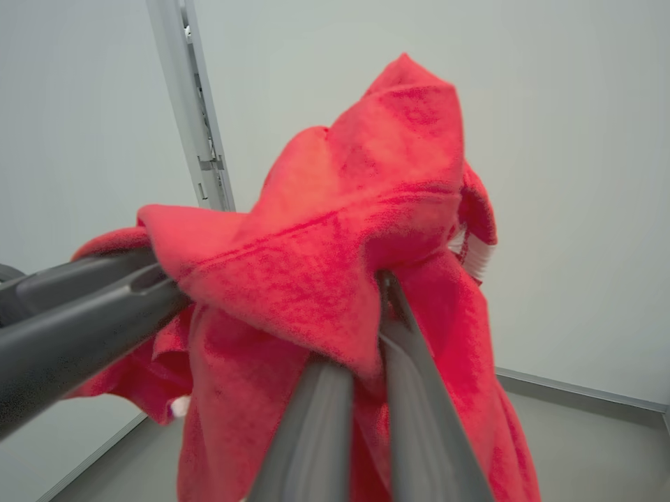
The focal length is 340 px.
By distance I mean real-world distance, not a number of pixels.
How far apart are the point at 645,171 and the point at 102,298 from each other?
2.055 ft

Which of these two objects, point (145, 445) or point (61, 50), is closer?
point (61, 50)

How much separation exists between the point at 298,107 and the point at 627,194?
0.567 m

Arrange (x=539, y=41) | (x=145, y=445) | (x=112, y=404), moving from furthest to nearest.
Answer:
1. (x=145, y=445)
2. (x=112, y=404)
3. (x=539, y=41)

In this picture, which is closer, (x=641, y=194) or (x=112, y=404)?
(x=641, y=194)

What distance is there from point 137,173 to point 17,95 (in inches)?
7.29

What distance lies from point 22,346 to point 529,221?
0.616m

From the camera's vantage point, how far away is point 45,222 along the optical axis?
504mm

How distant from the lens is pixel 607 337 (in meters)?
0.555

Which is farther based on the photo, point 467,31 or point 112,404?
point 112,404

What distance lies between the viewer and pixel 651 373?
0.540 metres

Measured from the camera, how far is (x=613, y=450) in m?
0.567

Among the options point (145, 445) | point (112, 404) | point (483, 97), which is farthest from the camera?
point (145, 445)

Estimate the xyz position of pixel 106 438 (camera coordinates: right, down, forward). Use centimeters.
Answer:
(-40.7, 33.6, 62.7)

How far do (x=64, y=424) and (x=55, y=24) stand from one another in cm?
59.8

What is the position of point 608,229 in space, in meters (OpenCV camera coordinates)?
(0.423, -0.034, 0.496)

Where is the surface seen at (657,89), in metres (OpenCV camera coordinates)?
(0.424, -0.213, 0.406)

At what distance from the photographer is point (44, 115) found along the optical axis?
0.485m

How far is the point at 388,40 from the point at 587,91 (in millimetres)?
303

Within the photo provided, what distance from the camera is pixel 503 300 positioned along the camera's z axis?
0.623m

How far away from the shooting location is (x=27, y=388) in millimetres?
85

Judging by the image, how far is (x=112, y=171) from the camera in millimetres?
575

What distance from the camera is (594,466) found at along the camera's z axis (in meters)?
0.548
